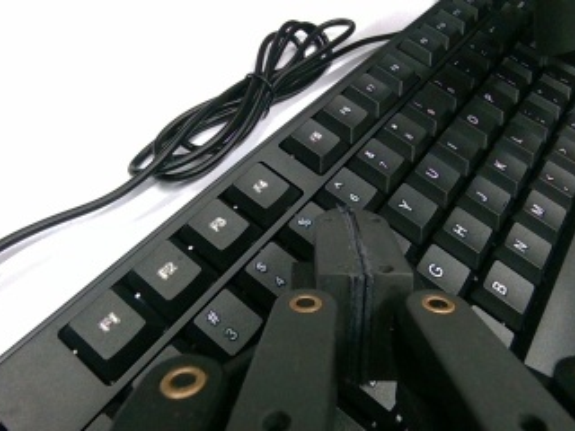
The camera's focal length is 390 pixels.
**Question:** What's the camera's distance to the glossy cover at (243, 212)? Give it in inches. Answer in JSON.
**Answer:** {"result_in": null}

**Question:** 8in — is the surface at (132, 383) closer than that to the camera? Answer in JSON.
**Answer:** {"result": true}

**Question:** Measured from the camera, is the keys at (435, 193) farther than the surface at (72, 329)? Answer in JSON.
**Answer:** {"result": true}

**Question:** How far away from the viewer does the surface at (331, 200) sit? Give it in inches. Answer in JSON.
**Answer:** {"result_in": 5.0}

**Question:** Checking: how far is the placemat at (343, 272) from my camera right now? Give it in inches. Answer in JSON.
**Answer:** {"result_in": null}

